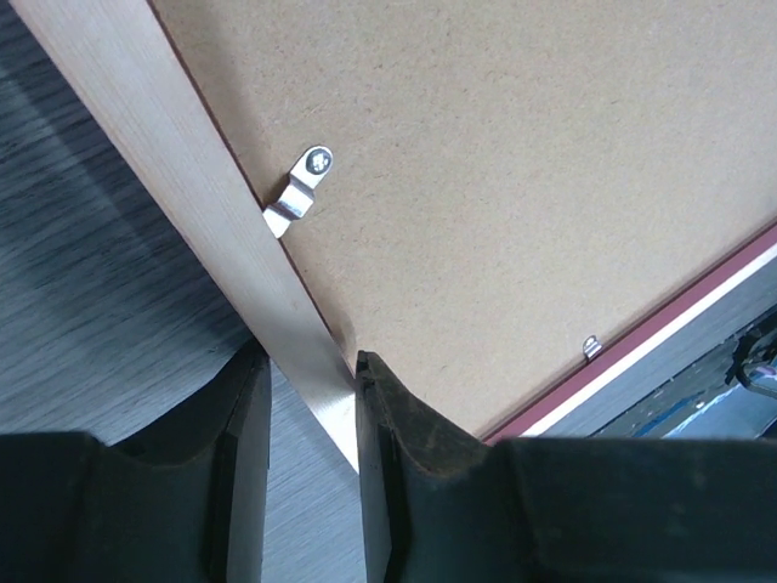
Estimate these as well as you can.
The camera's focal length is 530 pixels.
From the jaws, how far left or right is the brown backing board at <571, 140>?
=> Right 0.074 m.
Guess how far the brown backing board at <571, 140> is from the lens.
=> 0.150 m.
How far ahead, along the approach direction, is the metal clip at <310, 169> from the gripper fingers?
=> 0.013 m.
